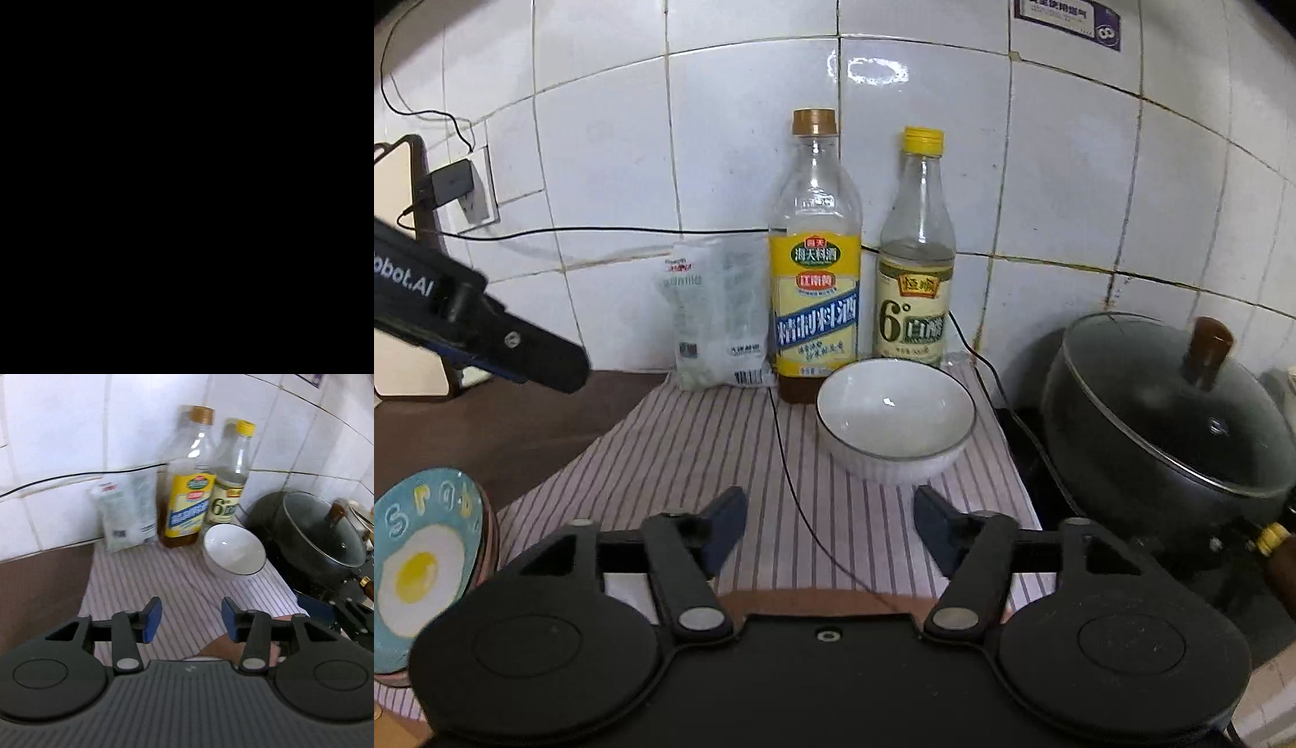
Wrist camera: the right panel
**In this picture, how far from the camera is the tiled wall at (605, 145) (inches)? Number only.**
12.6

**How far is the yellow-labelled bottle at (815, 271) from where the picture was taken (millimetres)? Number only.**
325

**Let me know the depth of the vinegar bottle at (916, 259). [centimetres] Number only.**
32.3

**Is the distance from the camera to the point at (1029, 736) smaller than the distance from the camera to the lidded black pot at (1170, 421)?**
Yes

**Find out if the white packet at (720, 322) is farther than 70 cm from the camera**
No

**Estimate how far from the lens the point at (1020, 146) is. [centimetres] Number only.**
33.2

